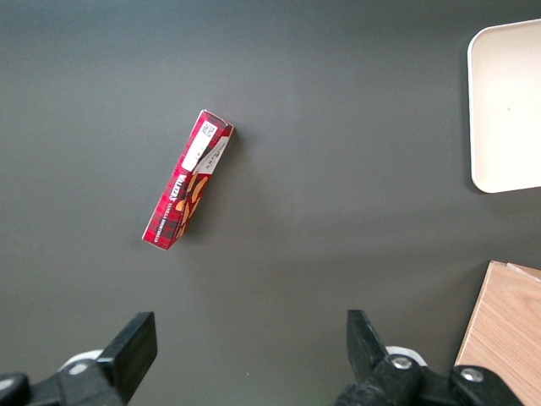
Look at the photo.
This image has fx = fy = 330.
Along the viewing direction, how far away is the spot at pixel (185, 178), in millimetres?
457
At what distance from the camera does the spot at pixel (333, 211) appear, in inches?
22.4
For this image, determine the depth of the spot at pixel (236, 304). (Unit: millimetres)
597
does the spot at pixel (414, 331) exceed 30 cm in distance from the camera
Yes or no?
yes
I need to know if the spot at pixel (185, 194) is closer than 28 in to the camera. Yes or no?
yes
